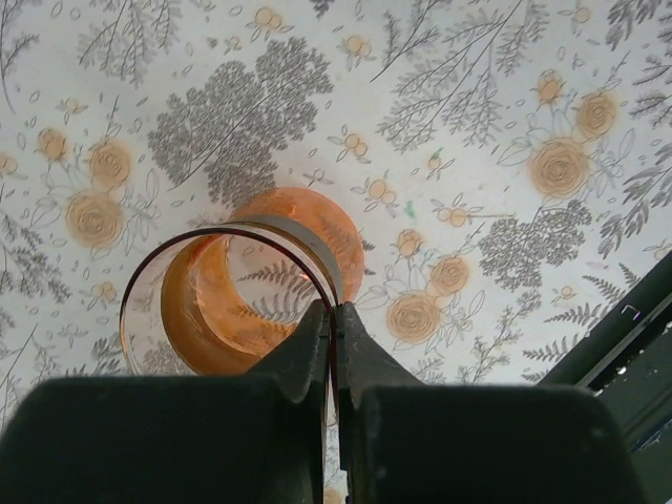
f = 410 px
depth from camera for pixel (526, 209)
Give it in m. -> Roughly 0.290 m from the viewpoint.
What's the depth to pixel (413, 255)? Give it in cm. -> About 29.5 cm from the camera.
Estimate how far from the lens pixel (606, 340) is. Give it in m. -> Approximately 0.317 m.
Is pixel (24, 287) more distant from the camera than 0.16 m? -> Yep.
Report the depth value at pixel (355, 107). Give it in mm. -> Roughly 273 mm from the viewpoint.
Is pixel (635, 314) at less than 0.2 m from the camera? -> Nope.
